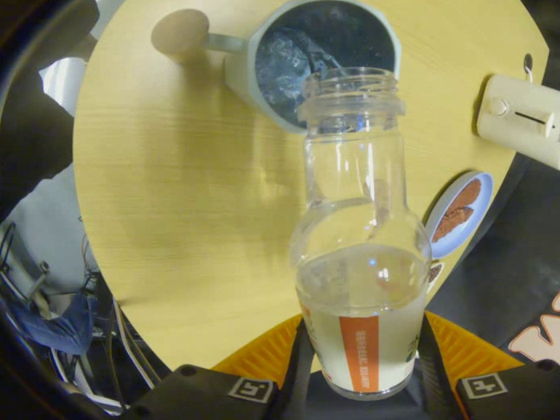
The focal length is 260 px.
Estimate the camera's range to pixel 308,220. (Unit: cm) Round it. Maybe 10 cm.
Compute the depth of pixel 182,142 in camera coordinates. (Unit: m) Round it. Around 0.22 m.
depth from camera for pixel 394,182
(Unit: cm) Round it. 9 cm from the camera.
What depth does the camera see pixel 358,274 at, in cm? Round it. Roughly 9 cm.
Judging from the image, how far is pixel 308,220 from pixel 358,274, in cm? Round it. roughly 3 cm
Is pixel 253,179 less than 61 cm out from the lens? Yes.
